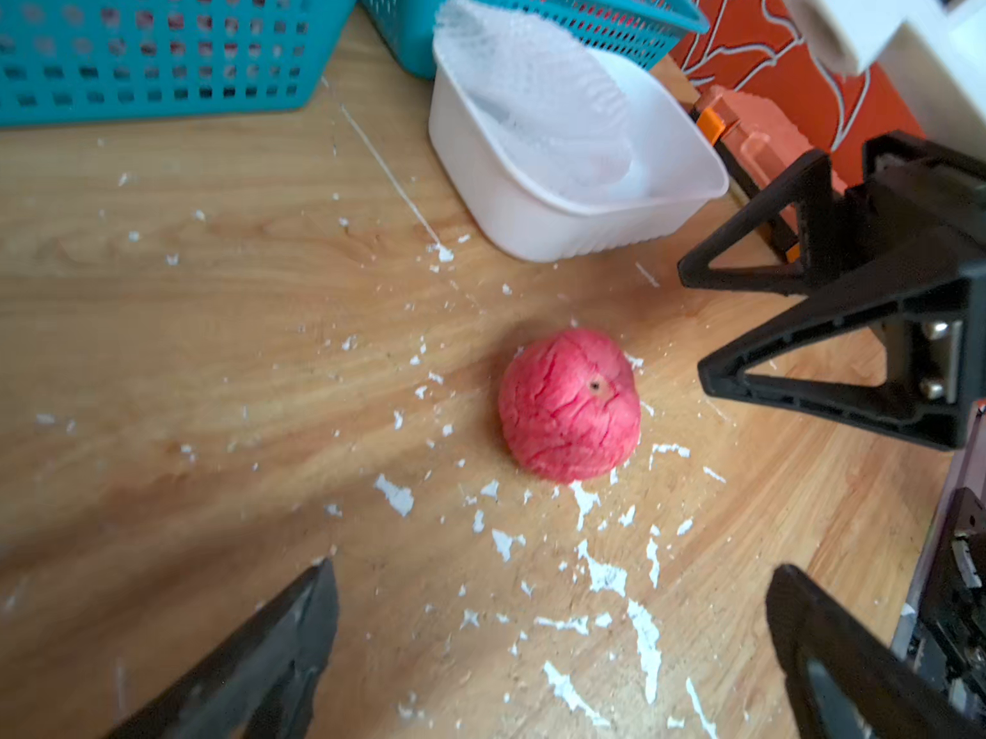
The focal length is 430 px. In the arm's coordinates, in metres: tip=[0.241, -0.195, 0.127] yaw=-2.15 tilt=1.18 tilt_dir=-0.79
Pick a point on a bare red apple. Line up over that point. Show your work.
Bare red apple: pixel (569, 404)
Going straight down, the gripper lands at: (434, 636)
Gap right in the picture ≈ 0.031 m
Gap up in the picture ≈ 0.077 m
Picture right, in the arm's axes = (cos(yaw), sin(yaw)) = (cos(-2.15), sin(-2.15)) = (-0.547, -0.837)
Picture up, in the arm's axes = (-sin(yaw), cos(yaw)) = (0.837, -0.547)
Move = gap right · picture right + gap up · picture up = 0.031 · (-0.547, -0.837) + 0.077 · (0.837, -0.547) = (0.047, -0.068) m
Goal = tip + move = (0.241, -0.195) + (0.047, -0.068) = (0.288, -0.263) m
Distance to move = √(0.047² + (-0.068)²) = 0.083 m
Lined up before moving (within 0.02 m)? 0.083 ≥ 0.02, so no
